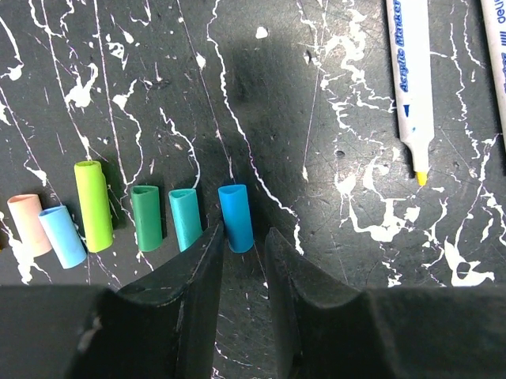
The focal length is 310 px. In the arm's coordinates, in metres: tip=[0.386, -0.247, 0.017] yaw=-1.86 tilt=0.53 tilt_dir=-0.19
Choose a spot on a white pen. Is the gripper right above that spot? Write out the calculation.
White pen: pixel (408, 15)
Going straight down, the gripper lands at: (243, 230)
Gap right in the image ≈ 0.060 m
Gap up in the image ≈ 0.090 m
Image right, in the arm's axes = (cos(yaw), sin(yaw)) = (cos(-1.86), sin(-1.86)) = (-0.285, -0.958)
Image up, in the arm's axes = (-sin(yaw), cos(yaw)) = (0.958, -0.285)
Move = gap right · image right + gap up · image up = 0.060 · (-0.285, -0.958) + 0.090 · (0.958, -0.285) = (0.069, -0.083) m
New position = tip + move = (0.386, -0.247) + (0.069, -0.083) = (0.455, -0.330) m
Distance to move = √(0.069² + (-0.083)²) = 0.108 m
Lined up (within 0.02 m)? 0.108 ≥ 0.02, so no
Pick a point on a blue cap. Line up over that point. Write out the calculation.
Blue cap: pixel (55, 219)
Going straight down, the gripper lands at: (243, 230)
Gap right in the image ≈ -0.089 m
Gap up in the image ≈ 0.006 m
Image right, in the arm's axes = (cos(yaw), sin(yaw)) = (cos(-1.86), sin(-1.86)) = (-0.285, -0.958)
Image up, in the arm's axes = (-sin(yaw), cos(yaw)) = (0.958, -0.285)
Move = gap right · image right + gap up · image up = -0.089 · (-0.285, -0.958) + 0.006 · (0.958, -0.285) = (0.031, 0.084) m
New position = tip + move = (0.386, -0.247) + (0.031, 0.084) = (0.417, -0.163) m
Distance to move = √(0.031² + 0.084²) = 0.090 m
Lined up before the move (within 0.02 m)? 0.090 ≥ 0.02, so no
